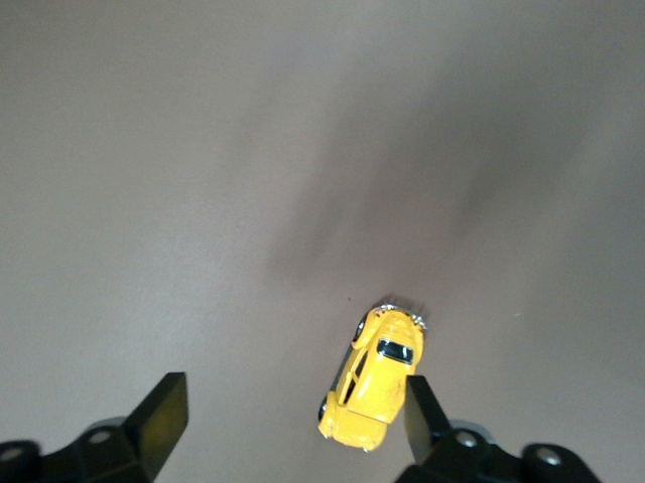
Query: How much distance separates the camera from the spot at (133, 67) in centimetres? Roughly is fine. Number only.
Result: 25
Query: please estimate depth for the spot at (72, 398)
Report lengths in centimetres. Roughly is fine. Number only.
Result: 29
Query: Straight-line distance, the spot at (133, 67) to the spot at (332, 117) in centimetres? Roughly is fine. Number only.
Result: 13
